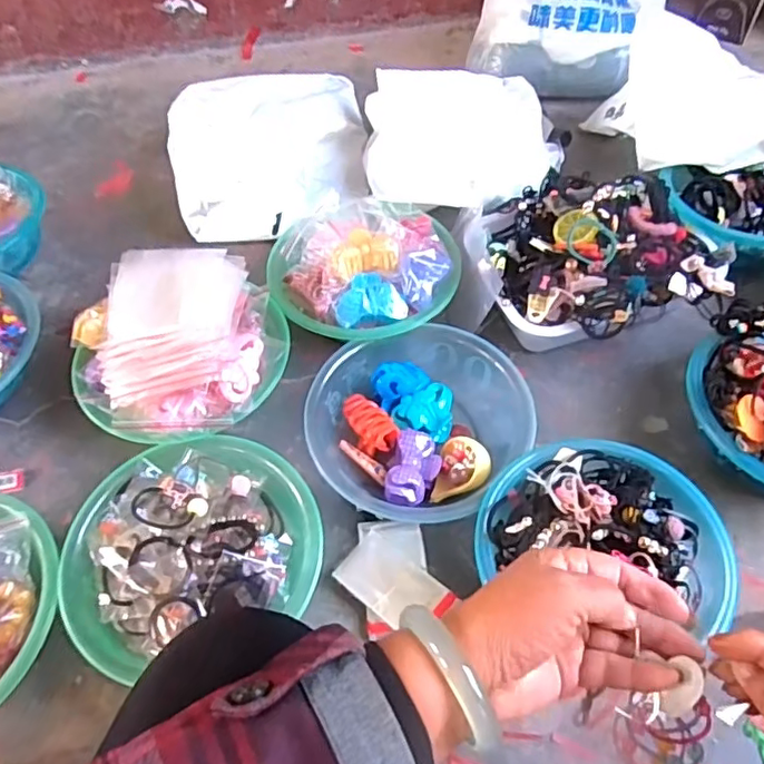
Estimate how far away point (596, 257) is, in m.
0.726
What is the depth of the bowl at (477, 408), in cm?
70.5
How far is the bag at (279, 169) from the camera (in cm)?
95.4
